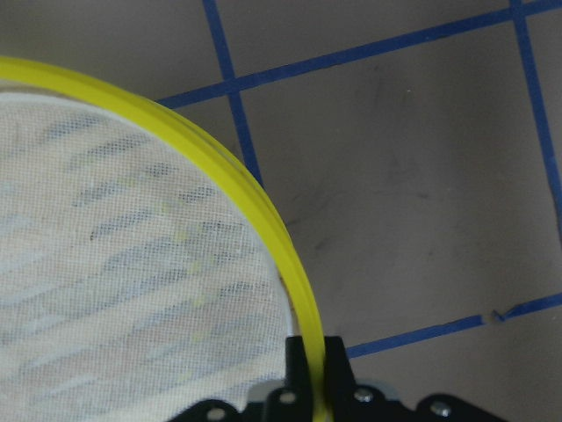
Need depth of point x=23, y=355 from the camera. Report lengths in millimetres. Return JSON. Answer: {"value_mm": 183}
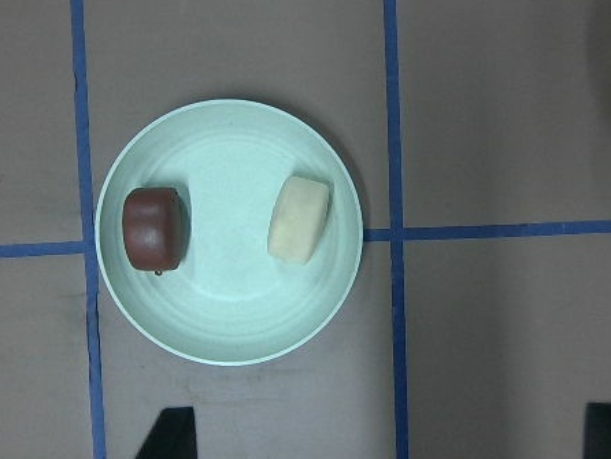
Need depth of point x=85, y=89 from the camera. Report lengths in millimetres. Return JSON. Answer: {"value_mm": 500}
